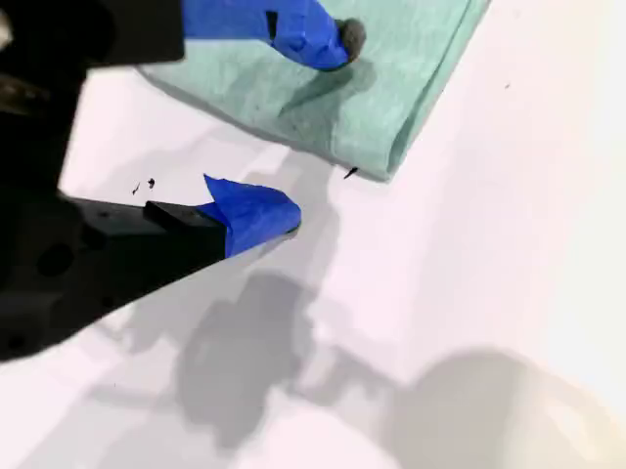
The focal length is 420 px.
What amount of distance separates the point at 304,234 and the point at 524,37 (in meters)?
0.088

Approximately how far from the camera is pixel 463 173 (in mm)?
119

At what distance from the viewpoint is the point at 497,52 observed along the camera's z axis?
121 millimetres

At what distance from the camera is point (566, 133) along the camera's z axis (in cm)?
11.2

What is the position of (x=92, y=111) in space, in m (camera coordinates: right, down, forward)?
(-0.096, -0.050, 0.171)

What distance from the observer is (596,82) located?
0.366 feet

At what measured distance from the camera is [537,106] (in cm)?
11.6

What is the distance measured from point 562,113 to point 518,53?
0.023m

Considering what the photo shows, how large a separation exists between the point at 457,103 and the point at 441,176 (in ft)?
0.079

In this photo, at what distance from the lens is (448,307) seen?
11.5 centimetres

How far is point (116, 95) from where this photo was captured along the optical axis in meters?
0.168

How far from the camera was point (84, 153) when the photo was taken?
0.168 metres

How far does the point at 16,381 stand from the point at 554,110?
0.677 feet

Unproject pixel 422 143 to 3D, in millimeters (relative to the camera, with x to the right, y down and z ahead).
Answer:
(26, -27, 125)

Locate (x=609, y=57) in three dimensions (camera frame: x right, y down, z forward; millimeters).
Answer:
(71, -48, 111)

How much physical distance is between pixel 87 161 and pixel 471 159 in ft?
0.468

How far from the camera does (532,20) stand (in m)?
0.120
